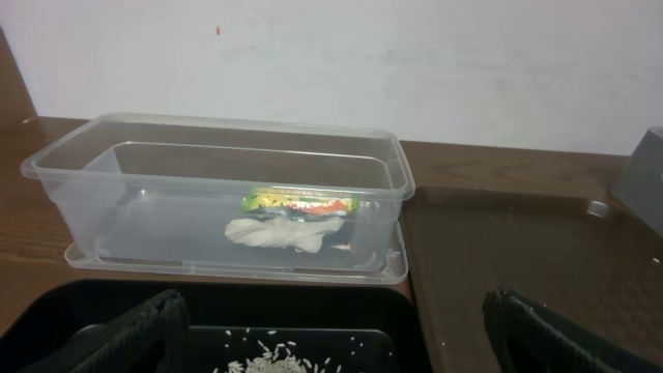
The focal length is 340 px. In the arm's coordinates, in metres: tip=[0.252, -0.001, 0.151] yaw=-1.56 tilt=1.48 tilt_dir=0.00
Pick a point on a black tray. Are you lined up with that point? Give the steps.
Black tray: pixel (339, 321)
Spot straight below the gripper: below the picture
Error right in the picture ≈ 0.018 m
Error up in the picture ≈ 0.112 m
Picture right, in the arm's axes = (cos(yaw), sin(yaw)) = (cos(-1.56), sin(-1.56)) = (0.011, -1.000)
Picture up, in the arm's axes = (-sin(yaw), cos(yaw)) = (1.000, 0.011)
Move = error right × picture right + error up × picture up = 0.018 × (0.011, -1.000) + 0.112 × (1.000, 0.011) = (0.112, -0.017) m
Target = tip + move = (0.252, -0.001) + (0.112, -0.017) = (0.364, -0.018) m
Distance to move = √(0.112² + (-0.017)²) = 0.113 m
Lined up (within 0.02 m)? 0.113 ≥ 0.02, so no
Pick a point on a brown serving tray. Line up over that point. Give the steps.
Brown serving tray: pixel (557, 248)
Spot straight below the gripper: below the picture
Error right in the picture ≈ 0.266 m
Error up in the picture ≈ 0.222 m
Picture right, in the arm's axes = (cos(yaw), sin(yaw)) = (cos(-1.56), sin(-1.56)) = (0.011, -1.000)
Picture up, in the arm's axes = (-sin(yaw), cos(yaw)) = (1.000, 0.011)
Move = error right × picture right + error up × picture up = 0.266 × (0.011, -1.000) + 0.222 × (1.000, 0.011) = (0.225, -0.264) m
Target = tip + move = (0.252, -0.001) + (0.225, -0.264) = (0.477, -0.265) m
Distance to move = √(0.225² + (-0.264)²) = 0.347 m
Lined up before the move (within 0.02 m)? 0.347 ≥ 0.02, so no
